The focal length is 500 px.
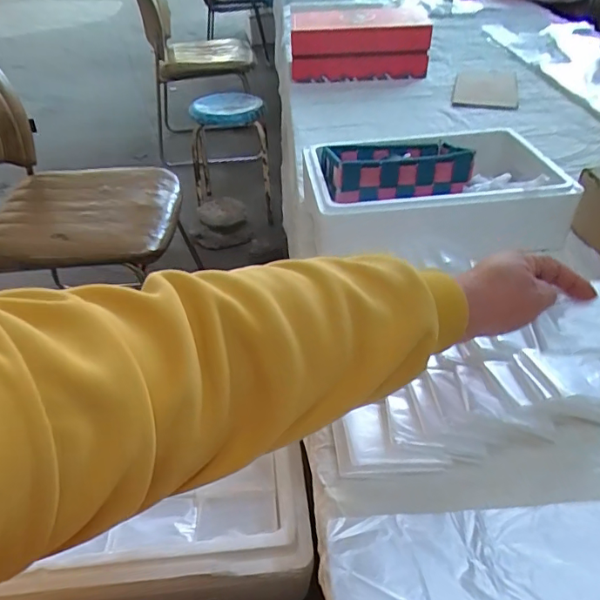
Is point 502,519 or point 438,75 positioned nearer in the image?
point 502,519

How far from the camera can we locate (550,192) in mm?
599

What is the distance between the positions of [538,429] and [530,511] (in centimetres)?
7.0

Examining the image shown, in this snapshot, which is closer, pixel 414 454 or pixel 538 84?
pixel 414 454

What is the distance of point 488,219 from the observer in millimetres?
618

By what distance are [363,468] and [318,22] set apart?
123.5 centimetres

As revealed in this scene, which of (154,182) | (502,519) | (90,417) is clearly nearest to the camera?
(90,417)

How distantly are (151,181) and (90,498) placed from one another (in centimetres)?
101.4

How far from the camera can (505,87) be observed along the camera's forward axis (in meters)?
1.148

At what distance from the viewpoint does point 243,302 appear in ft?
0.850

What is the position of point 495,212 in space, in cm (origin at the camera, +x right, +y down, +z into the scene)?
(23.5, -10.4, 61.2)

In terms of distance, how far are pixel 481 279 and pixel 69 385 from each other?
30.4 cm

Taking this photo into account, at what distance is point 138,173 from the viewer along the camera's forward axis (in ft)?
3.656

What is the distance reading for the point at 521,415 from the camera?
1.366 ft

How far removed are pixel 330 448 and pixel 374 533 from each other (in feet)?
0.254

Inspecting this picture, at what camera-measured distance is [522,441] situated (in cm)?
41.5

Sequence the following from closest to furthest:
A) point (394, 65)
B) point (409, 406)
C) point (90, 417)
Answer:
1. point (90, 417)
2. point (409, 406)
3. point (394, 65)

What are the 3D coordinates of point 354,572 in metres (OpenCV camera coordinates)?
(0.038, 0.190, 0.339)

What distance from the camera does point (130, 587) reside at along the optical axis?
0.406 metres

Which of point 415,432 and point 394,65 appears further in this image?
point 394,65

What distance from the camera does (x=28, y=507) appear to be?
0.169m

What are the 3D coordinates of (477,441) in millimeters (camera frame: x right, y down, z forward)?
(145, 117, 408)
